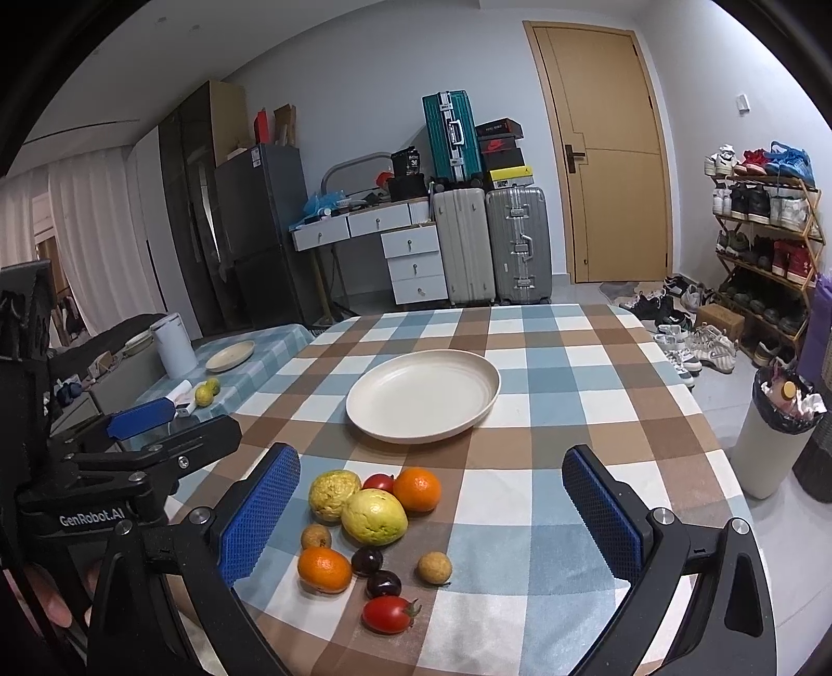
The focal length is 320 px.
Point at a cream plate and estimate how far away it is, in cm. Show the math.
Location: (420, 398)
Opposite edges: (346, 409), (500, 384)
Size in the image = √((500 - 346)² + (409 - 384)²) = 156 px
Real size ≈ 19.7 cm
Depth = focal length · real size / size in the image = 320 · 19.7 / 156 = 40.4 cm
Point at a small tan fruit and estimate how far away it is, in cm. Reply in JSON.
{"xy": [434, 567], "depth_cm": 19.3}
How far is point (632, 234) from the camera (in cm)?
200.3
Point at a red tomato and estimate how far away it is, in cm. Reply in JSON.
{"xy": [385, 613], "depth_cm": 16.0}
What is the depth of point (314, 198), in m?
1.970
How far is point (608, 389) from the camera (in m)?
0.371
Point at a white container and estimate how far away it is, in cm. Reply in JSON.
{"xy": [171, 339], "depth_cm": 88.5}
